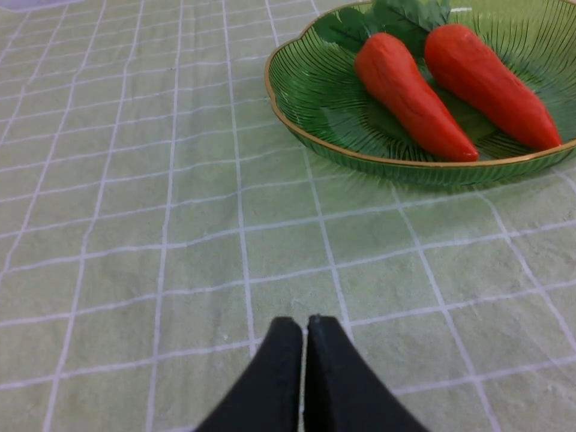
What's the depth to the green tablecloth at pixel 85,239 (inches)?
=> Maybe 13.4 inches.
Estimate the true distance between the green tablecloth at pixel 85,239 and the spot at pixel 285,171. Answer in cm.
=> ~13.6 centimetres
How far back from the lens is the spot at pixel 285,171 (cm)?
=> Roughly 36.7 centimetres from the viewpoint.
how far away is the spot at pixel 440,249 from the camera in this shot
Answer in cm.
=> The spot at pixel 440,249 sits about 29.6 centimetres away.
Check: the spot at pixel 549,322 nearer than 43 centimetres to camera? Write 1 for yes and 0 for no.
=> 1
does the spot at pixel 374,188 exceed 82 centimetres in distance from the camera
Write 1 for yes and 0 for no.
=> 0
